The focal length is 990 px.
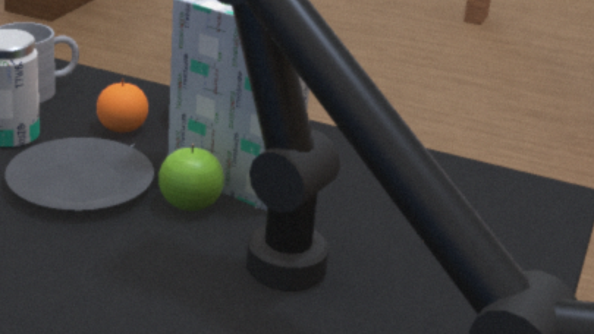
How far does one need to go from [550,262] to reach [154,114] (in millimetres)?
532

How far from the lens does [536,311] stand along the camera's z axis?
76.1 centimetres

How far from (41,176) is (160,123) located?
20.8 cm

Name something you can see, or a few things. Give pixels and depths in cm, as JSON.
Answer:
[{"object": "plate", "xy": [79, 173], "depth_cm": 115.1}, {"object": "jar", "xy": [8, 88], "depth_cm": 115.2}]

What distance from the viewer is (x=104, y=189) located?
3.686 ft

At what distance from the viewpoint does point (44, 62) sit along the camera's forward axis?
4.258 feet

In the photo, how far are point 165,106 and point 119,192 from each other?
25.5 cm

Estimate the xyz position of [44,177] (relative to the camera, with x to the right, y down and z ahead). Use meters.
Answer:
(-0.294, 0.014, 1.134)

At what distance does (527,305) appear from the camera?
764mm

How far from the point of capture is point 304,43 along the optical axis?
0.86 m

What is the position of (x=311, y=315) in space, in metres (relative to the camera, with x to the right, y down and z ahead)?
(0.012, 0.141, 0.964)

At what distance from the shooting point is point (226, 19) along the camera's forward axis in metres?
1.05

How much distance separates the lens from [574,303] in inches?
30.55

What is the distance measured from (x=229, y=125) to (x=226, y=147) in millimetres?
29

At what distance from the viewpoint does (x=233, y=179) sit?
113.2cm
